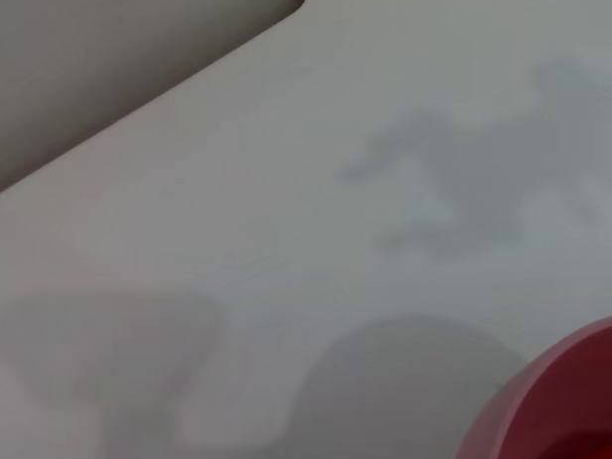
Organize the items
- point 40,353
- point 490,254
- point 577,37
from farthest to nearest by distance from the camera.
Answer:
1. point 577,37
2. point 490,254
3. point 40,353

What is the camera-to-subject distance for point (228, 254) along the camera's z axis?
1.073 ft

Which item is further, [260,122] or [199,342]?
[260,122]

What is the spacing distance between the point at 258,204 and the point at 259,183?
0.014 metres

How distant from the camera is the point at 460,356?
0.316 meters

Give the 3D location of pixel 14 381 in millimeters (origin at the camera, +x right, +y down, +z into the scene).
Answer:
(-135, 71, 281)

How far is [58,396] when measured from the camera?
0.919 ft

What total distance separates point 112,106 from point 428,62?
213 mm

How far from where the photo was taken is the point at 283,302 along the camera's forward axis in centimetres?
31.7

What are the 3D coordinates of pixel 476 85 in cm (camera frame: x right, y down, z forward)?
(11.4, -9.7, 41.3)

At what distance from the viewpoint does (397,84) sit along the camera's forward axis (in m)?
0.405

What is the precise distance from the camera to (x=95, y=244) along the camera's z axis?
1.051 feet

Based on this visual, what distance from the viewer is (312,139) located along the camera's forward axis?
0.373m

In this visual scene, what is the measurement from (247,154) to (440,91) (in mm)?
140

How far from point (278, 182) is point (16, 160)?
155mm

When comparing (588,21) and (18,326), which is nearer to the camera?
(18,326)

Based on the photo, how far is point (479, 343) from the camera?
1.054 ft

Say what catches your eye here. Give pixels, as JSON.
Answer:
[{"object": "pink bowl", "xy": [540, 412]}]
